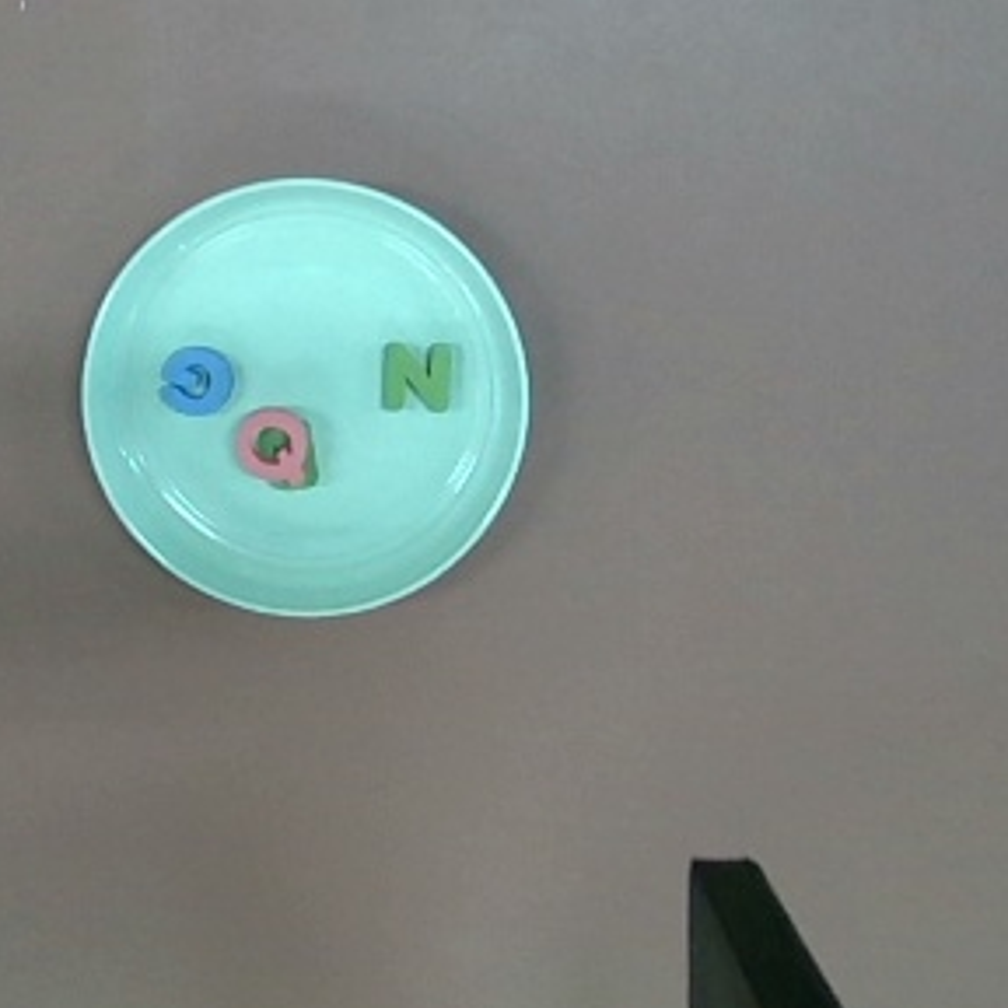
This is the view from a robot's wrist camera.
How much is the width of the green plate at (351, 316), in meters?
0.198 meters
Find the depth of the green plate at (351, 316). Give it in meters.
0.616 meters
